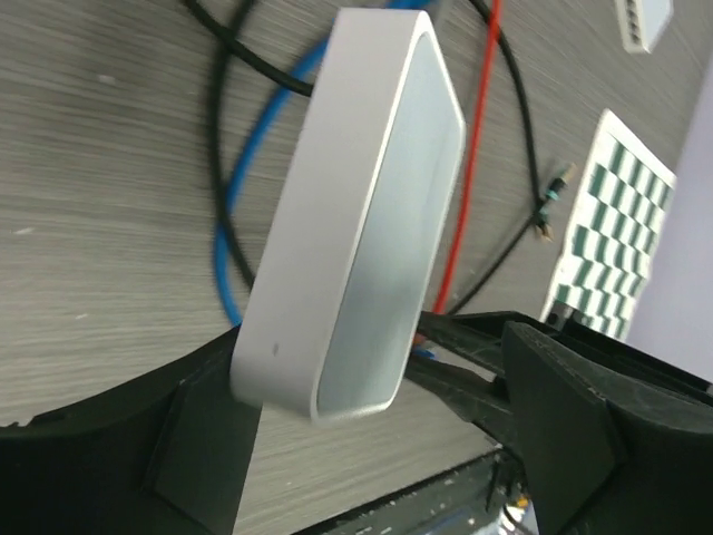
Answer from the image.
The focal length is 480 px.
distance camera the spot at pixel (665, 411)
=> Around 2.8 inches.
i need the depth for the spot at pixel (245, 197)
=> Around 10.7 inches.
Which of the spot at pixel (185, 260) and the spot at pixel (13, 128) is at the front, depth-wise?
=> The spot at pixel (13, 128).
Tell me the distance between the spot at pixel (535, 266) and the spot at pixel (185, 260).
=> Around 14.8 inches.
